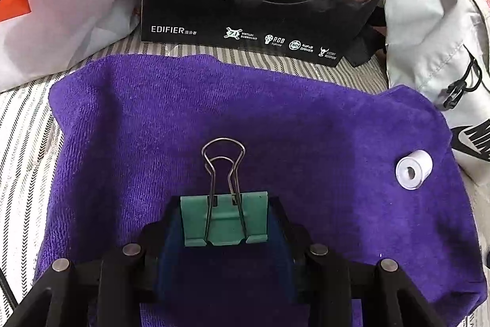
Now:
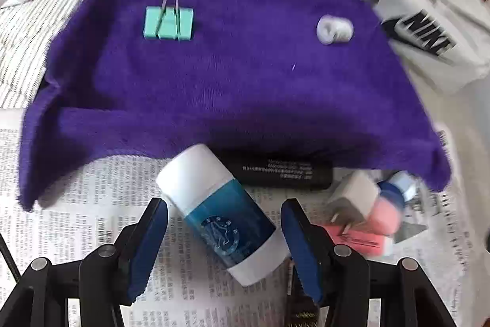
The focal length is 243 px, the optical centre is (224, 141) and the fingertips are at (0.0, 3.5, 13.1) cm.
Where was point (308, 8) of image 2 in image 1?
[384, 134]
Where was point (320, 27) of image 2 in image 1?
[401, 167]
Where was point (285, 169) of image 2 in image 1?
out of view
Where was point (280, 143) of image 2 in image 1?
out of view
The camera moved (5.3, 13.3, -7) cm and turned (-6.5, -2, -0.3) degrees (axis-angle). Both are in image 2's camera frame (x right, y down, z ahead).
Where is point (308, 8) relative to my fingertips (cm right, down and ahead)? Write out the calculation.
Same point in image 1: (384, 134)
Lens distortion: too large to triangulate
Estimated depth ≈ 24.9 cm
Right of the camera ≈ 10.2 cm
Down from the camera ≈ -15.9 cm
From the fingertips = (right, down, depth) − fingertips = (10.2, -15.9, 24.9) − (0.0, 3.5, 13.1) = (10.2, -19.4, 11.8) cm
Would the fingertips close on that exact spot? no
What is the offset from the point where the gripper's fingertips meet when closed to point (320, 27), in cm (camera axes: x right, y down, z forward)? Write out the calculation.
Same point in image 1: (401, 167)
Lens distortion: too large to triangulate
Estimated depth ≈ 23.6 cm
Right of the camera ≈ 10.8 cm
Down from the camera ≈ -12.8 cm
From the fingertips = (right, down, depth) − fingertips = (10.8, -12.8, 23.6) − (0.0, 3.5, 13.1) = (10.8, -16.3, 10.5) cm
Would the fingertips close on that exact spot? no
